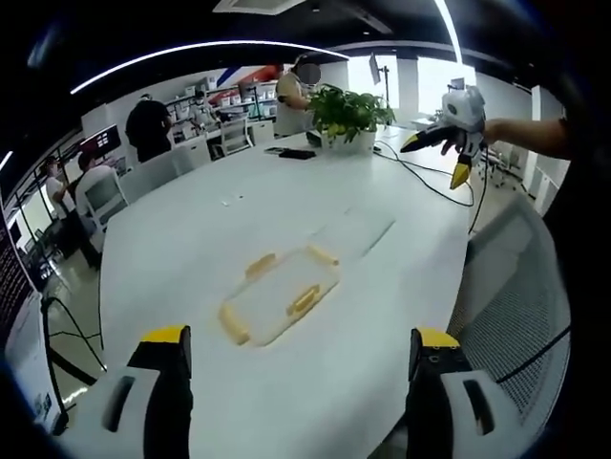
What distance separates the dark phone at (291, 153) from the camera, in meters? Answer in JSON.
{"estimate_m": 0.888}

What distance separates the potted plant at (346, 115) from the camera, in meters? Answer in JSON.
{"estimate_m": 0.734}

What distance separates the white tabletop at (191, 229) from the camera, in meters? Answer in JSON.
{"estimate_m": 0.469}

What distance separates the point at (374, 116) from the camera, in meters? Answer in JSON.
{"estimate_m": 0.719}

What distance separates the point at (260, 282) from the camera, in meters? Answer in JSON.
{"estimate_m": 0.321}

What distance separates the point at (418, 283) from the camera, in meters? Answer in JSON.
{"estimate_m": 0.285}

